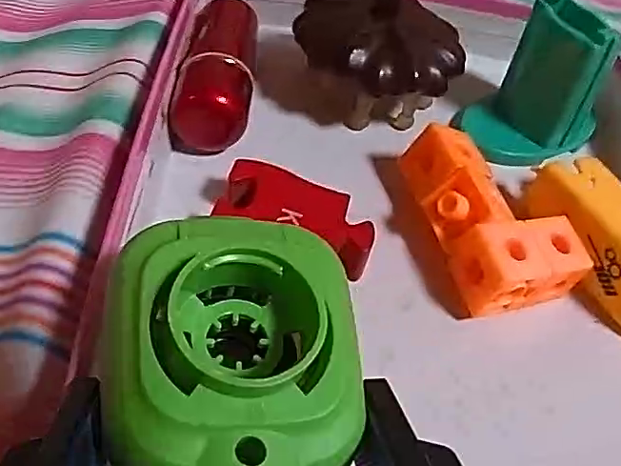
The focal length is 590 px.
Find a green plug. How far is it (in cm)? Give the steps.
Location: (233, 374)
Opposite edges: (102, 419), (363, 401)
Size in the image = √((363 - 102)² + (419 - 401)²) = 262 px
Physical size ≈ 4.6 cm
Depth = focal length × physical size / size in the image = 590 × 4.6 / 262 = 10.4 cm
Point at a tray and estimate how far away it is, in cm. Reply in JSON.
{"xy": [604, 431], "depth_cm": 14.1}
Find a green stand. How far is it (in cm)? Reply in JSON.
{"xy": [540, 116], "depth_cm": 19.5}
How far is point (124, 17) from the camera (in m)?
0.229
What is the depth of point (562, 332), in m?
0.161
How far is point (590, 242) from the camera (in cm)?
16.0
